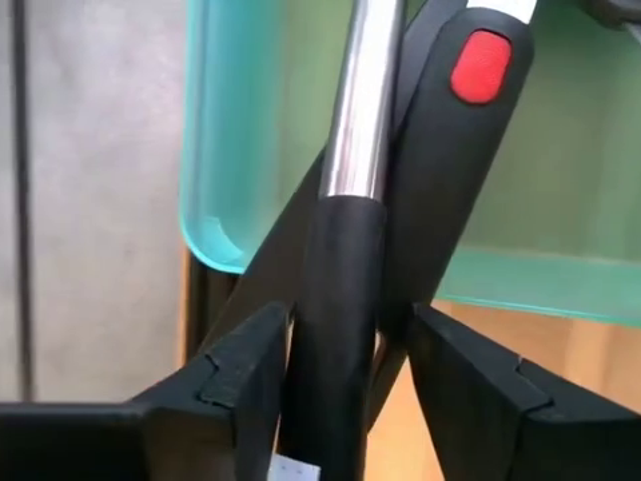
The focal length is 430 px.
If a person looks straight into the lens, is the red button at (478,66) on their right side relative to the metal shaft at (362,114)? no
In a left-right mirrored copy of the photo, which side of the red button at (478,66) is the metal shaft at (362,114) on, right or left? right
